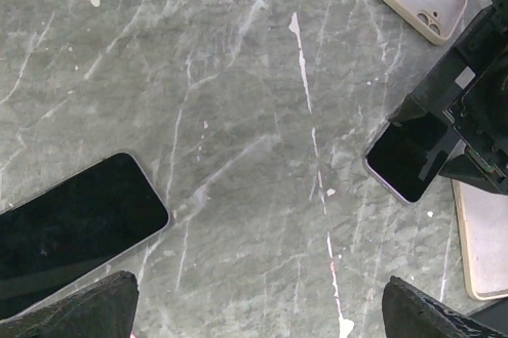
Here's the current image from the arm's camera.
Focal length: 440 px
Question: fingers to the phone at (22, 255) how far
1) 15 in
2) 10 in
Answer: 2

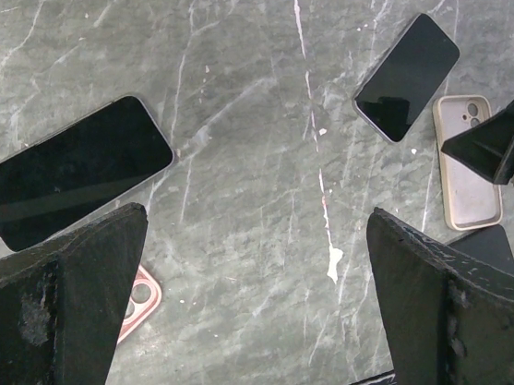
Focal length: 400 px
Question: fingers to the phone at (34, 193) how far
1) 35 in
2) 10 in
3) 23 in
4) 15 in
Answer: 2

